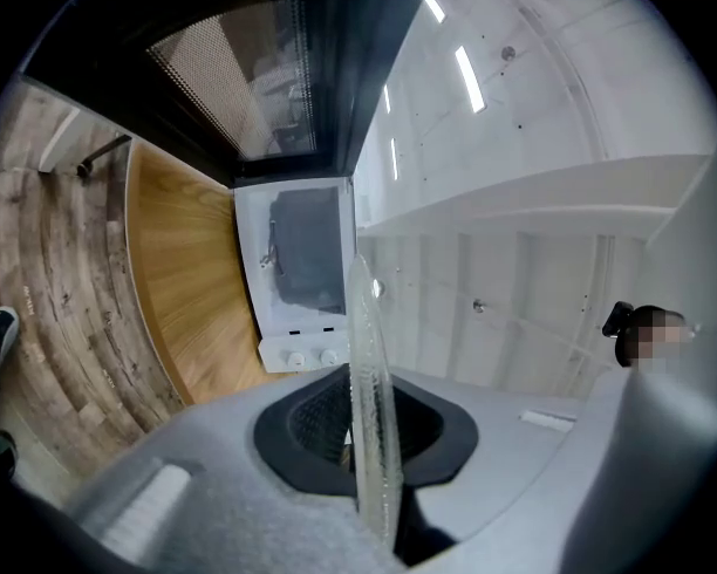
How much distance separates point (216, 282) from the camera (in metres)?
0.249

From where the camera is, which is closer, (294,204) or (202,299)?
(202,299)

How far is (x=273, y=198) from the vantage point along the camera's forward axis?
0.294 meters

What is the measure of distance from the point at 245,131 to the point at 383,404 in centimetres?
28.8

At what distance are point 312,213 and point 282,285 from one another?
0.160m

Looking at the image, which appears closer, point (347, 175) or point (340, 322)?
point (347, 175)

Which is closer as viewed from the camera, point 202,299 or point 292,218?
point 202,299

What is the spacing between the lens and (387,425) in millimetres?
76

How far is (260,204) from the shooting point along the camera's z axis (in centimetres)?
29.3

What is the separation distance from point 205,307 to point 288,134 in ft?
0.878

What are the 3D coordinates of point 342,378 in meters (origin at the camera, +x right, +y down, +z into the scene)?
(-0.009, 0.051, 0.091)

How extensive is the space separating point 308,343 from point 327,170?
350 millimetres

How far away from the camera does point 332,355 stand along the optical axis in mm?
378

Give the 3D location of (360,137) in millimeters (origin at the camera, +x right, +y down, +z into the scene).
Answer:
(2, -180, 173)

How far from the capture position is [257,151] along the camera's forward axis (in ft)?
0.619

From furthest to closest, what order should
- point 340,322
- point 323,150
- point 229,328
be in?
1. point 340,322
2. point 229,328
3. point 323,150

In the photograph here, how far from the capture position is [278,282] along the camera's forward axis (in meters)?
0.355

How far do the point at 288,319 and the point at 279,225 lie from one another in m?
0.203

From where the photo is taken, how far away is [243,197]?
0.273 meters

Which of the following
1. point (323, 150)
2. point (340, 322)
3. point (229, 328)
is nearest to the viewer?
point (323, 150)

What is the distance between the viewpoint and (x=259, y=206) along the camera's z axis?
29.4cm

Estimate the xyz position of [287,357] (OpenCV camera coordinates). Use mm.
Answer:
(-158, 160, 369)

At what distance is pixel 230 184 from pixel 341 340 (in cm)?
38.2
